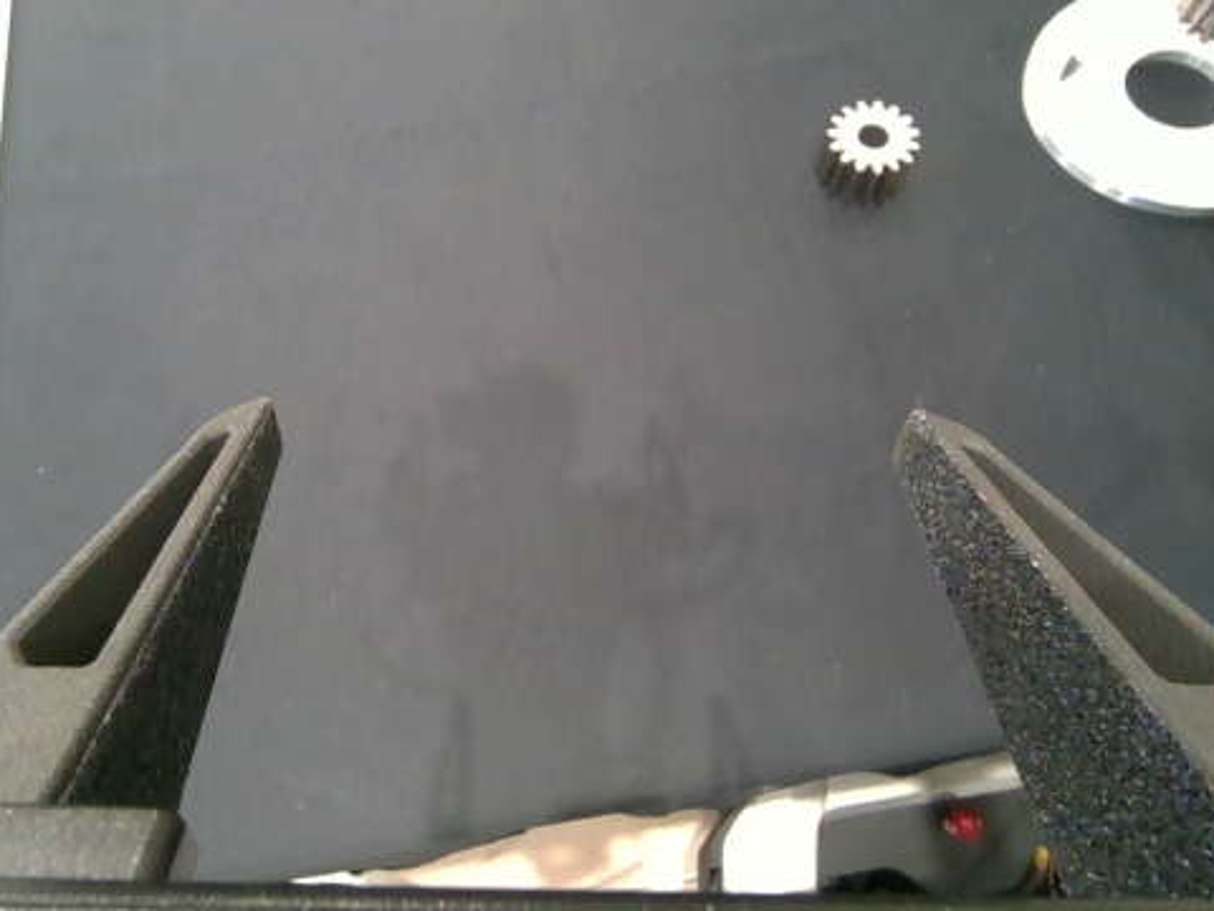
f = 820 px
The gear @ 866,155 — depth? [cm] Estimated at 38.6cm.
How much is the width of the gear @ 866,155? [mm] Close to 40mm.
